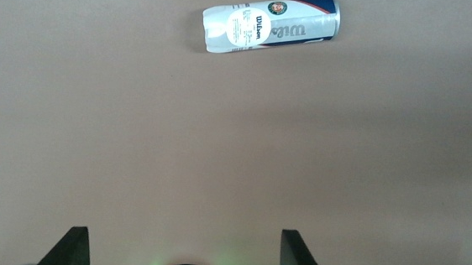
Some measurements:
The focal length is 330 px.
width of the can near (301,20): 7.0 cm
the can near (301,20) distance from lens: 50.9 cm
